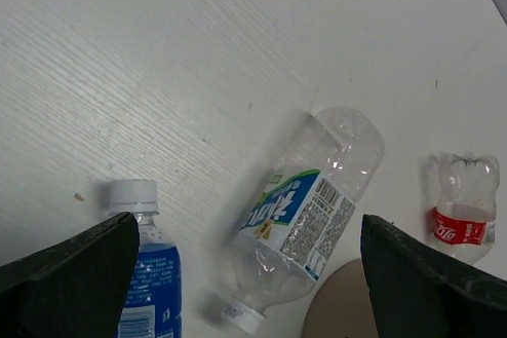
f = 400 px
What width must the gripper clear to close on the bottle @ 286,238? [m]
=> 0.069 meters
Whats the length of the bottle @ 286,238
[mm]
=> 190 millimeters
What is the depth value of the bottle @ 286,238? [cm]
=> 29.0 centimeters
